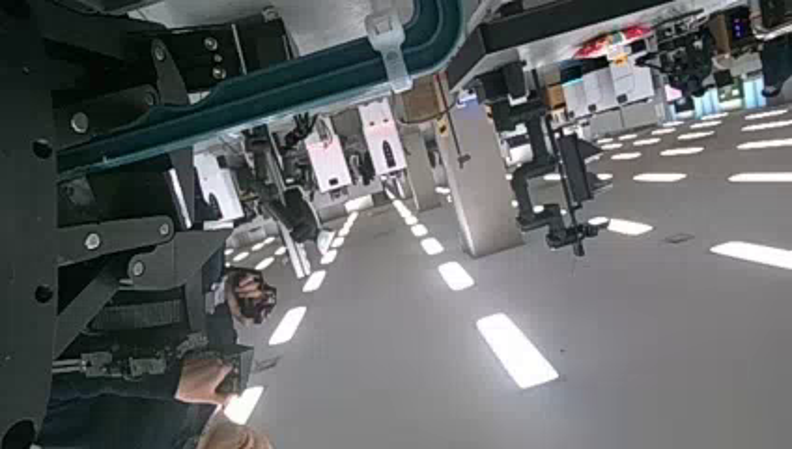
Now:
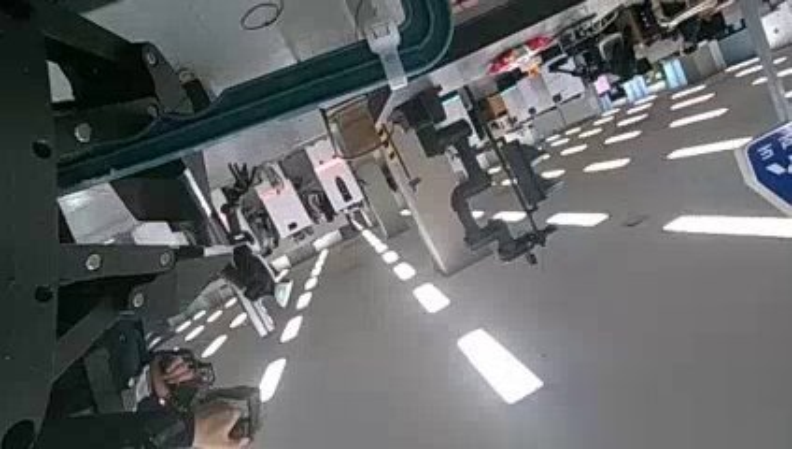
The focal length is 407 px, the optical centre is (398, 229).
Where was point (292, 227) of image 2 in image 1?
[332, 182]
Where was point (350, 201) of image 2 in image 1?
[393, 167]
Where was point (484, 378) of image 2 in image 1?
[498, 361]
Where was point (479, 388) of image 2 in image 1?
[491, 368]
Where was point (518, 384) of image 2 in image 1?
[533, 372]
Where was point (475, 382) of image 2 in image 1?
[488, 363]
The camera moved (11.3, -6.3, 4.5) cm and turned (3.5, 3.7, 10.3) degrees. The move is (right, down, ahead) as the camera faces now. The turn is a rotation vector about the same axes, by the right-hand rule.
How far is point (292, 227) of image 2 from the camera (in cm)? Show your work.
In image 1: (332, 182)
Lens distortion: small
Corrected for the turn = (332, 182) rotated by (-3.5, -3.7, -10.3) degrees = (300, 221)
Parallax in x = 300 - 292 = 8 px, too small to triangulate
Depth ≈ 623.8 cm
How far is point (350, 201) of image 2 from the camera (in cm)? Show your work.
In image 1: (393, 167)
Lens distortion: small
Corrected for the turn = (393, 167) rotated by (-3.5, -3.7, -10.3) degrees = (358, 196)
Parallax in x = 358 - 350 = 8 px, too small to triangulate
Depth ≈ 630.5 cm
